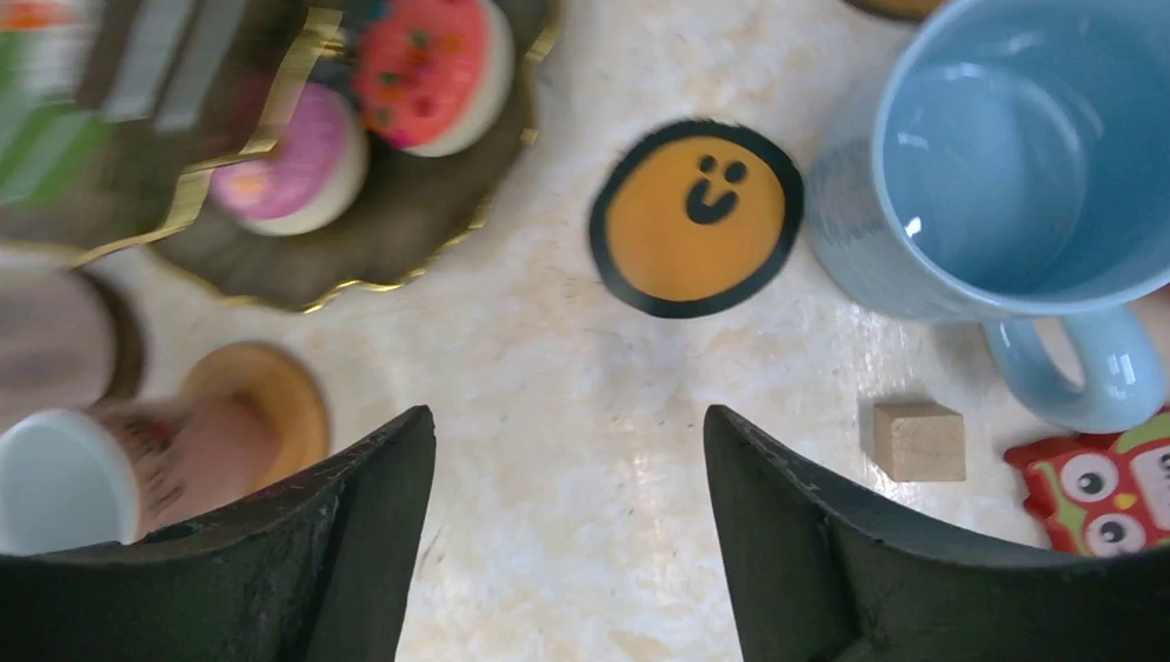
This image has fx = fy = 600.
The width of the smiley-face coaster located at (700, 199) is 8.2 centimetres.
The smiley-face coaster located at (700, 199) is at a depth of 25.3 centimetres.
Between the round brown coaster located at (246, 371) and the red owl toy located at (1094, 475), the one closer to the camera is the red owl toy.
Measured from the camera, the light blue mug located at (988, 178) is 22.6 centimetres away.
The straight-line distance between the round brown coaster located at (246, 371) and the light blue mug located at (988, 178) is 34.4 centimetres.
